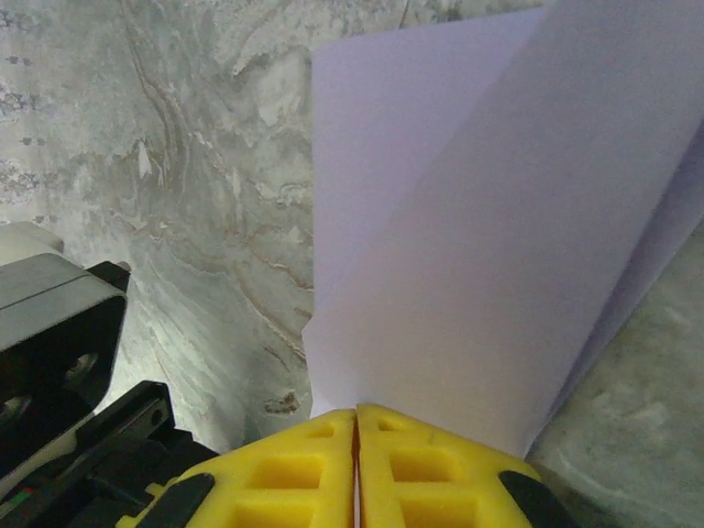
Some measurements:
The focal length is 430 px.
Query: Please report the distance between the lens and the spot at pixel (x=317, y=473).
Result: 2.8in.
Query: Find the depth of the spot at pixel (x=84, y=219).
Result: 15.2in.
Query: What's the camera-distance offset of the spot at pixel (x=66, y=56) beyond the spot at pixel (x=459, y=64)?
Result: 10.7in.
Query: Is the spot at pixel (x=477, y=419) further away from the camera than the spot at pixel (x=172, y=129)? Reply YES or NO.
Result: NO.
Query: Distance, the spot at pixel (x=66, y=56) to the spot at pixel (x=99, y=140)?
Result: 4.4in.
Query: Please report the distance between the lens and the spot at pixel (x=99, y=140).
Result: 11.4in.
